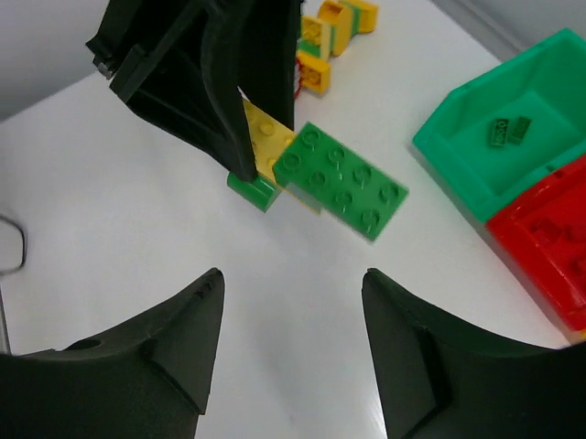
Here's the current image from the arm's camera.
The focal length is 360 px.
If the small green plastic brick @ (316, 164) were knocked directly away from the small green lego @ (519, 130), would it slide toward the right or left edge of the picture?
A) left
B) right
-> A) left
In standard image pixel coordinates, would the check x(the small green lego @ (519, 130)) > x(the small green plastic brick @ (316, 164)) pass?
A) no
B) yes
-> B) yes
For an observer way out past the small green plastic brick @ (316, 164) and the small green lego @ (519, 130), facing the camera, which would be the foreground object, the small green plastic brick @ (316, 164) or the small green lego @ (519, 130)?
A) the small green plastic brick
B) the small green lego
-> B) the small green lego
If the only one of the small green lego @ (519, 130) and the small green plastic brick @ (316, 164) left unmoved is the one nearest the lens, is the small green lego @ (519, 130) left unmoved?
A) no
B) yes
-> A) no
